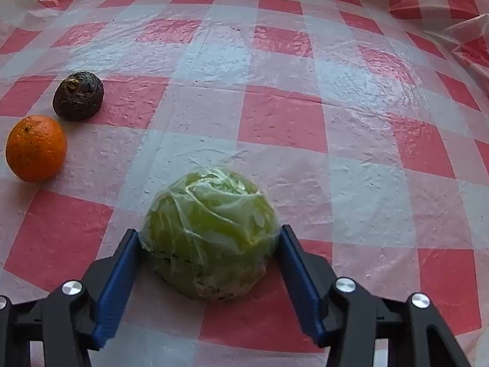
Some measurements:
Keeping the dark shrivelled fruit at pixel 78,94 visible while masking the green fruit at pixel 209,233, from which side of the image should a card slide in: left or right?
right
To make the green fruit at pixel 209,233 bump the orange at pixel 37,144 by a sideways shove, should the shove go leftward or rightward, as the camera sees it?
leftward
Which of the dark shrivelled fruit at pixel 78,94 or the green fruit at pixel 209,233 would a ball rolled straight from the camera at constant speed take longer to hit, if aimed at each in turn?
the dark shrivelled fruit
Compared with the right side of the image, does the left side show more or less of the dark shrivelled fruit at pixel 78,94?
more
